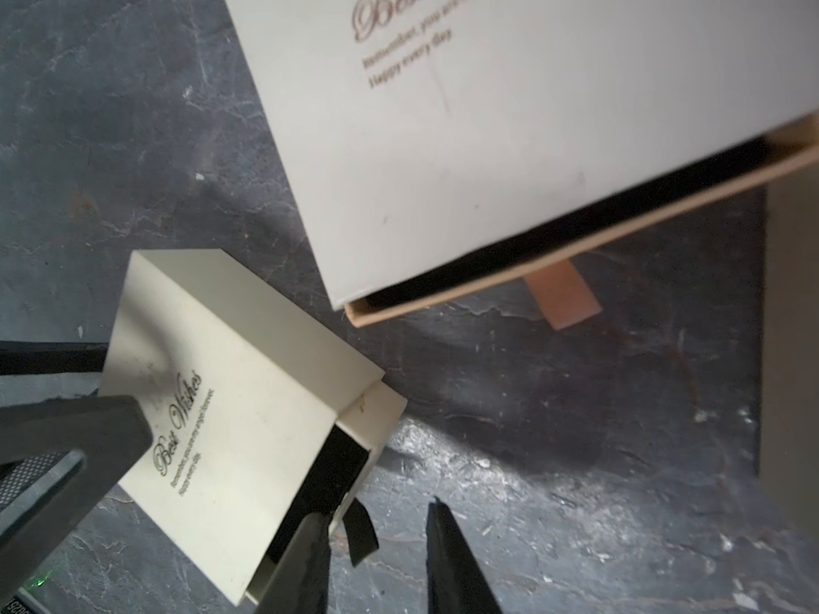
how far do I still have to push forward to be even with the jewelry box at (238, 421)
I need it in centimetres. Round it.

Approx. 3cm.

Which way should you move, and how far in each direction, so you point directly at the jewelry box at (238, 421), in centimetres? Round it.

4cm left, 1cm up.

